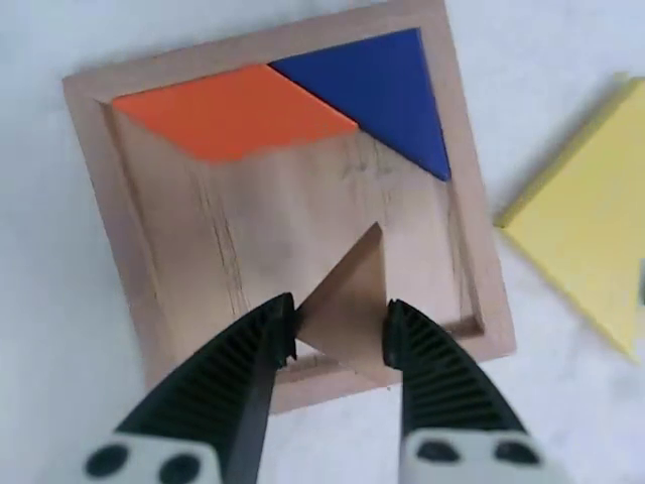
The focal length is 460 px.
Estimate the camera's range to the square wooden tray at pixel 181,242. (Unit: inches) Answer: It's about 6.6 inches away.
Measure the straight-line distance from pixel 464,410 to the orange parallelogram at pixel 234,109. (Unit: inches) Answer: 4.9 inches or so.
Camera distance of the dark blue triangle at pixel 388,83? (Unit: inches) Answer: Roughly 6.8 inches from the viewpoint.
